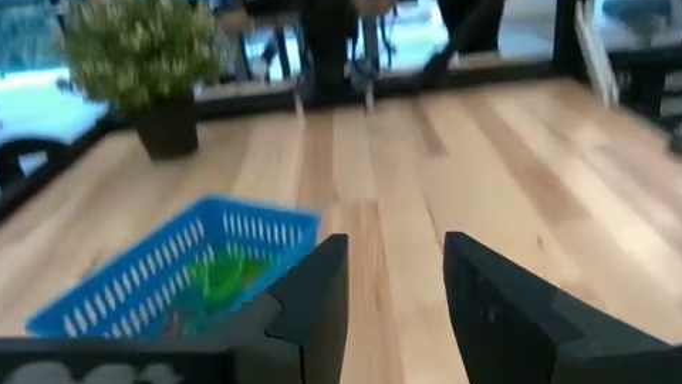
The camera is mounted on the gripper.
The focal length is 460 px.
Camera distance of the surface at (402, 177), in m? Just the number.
0.485
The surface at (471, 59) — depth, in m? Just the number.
0.752
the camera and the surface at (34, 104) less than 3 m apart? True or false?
false
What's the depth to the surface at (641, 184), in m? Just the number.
0.410
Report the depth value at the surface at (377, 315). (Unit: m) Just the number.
0.315
